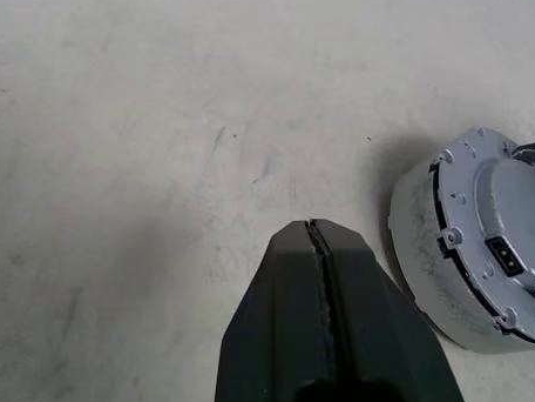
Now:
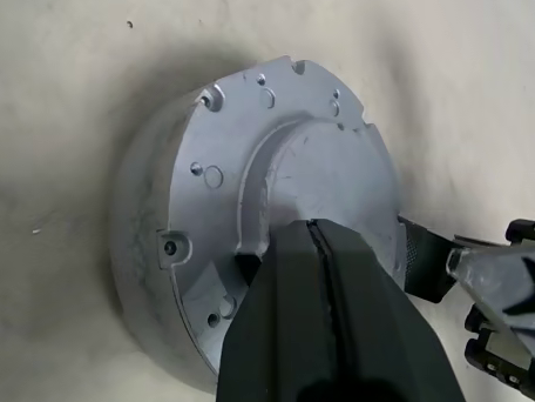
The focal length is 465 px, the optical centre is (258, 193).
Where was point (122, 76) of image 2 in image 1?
[371, 173]
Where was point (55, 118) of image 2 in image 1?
[349, 201]
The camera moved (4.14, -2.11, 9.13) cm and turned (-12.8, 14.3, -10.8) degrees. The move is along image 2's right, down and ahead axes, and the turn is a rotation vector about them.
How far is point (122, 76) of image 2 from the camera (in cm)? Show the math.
Match in image 1: (371, 173)
Lens distortion: small
Without the rotation = (371, 173) rotated by (12.8, -14.3, 10.8) degrees = (266, 79)
Parallax in x = 266 - 122 = 144 px
Pixels from centre = 266 - 258 = 8 px
Depth = (focal length * move right - pixels from centre * move ahead) / parallax = (465 * 4.14 - 8 * 9.13) / 144 = (1925.1 - 73.04) / 144 = 1852.06 / 144 = 12.9 cm
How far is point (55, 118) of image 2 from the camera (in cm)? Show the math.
Match in image 1: (349, 201)
Lens distortion: small
Without the rotation = (349, 201) rotated by (12.8, -14.3, 10.8) degrees = (239, 103)
Parallax in x = 239 - 55 = 184 px
Pixels from centre = 239 - 258 = -19 px
Depth = (focal length * move right - pixels from centre * move ahead) / parallax = (465 * 4.14 - (-19) * 9.13) / 184 = (1925.1 - (-173.47)) / 184 = 2098.57 / 184 = 11.4 cm
